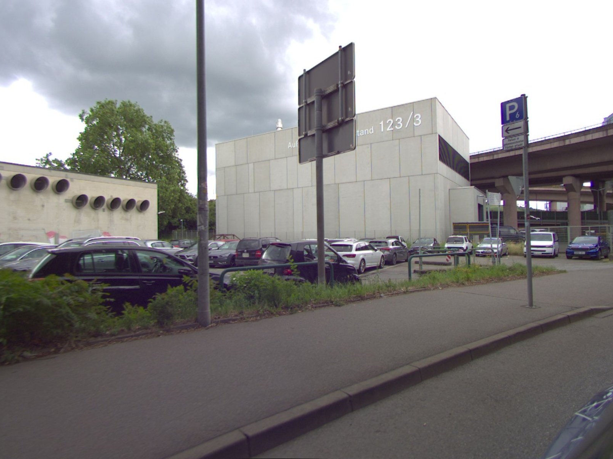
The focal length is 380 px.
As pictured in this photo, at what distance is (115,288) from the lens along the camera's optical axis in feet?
20.6

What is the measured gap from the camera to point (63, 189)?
28.5 meters

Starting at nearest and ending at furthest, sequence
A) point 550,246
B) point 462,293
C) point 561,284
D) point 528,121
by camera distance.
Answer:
point 528,121, point 462,293, point 561,284, point 550,246

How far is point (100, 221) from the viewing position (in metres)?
31.2

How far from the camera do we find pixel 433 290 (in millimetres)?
8593

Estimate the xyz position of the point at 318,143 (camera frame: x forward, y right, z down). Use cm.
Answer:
(810, 24, -176)

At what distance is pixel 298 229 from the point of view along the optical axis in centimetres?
5230

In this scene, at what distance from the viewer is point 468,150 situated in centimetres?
5974

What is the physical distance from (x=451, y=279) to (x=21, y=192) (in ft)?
95.6

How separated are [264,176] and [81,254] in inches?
1963

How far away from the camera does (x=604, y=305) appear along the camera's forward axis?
23.6ft

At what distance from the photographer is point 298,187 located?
172 feet

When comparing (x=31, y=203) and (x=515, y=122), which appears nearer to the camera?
(x=515, y=122)

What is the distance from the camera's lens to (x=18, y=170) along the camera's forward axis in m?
25.8

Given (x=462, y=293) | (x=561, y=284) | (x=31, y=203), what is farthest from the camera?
(x=31, y=203)

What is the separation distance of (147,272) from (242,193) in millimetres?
51644

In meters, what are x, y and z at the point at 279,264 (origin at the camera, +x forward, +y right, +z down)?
(8.14, -0.58, 0.73)

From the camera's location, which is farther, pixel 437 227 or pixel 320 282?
pixel 437 227

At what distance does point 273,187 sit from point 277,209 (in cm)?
327

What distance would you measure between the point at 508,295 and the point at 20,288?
826 cm

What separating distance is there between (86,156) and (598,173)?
310ft

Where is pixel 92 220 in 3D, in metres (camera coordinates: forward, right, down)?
(30.55, -17.83, -0.73)

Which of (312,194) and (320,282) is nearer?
(320,282)
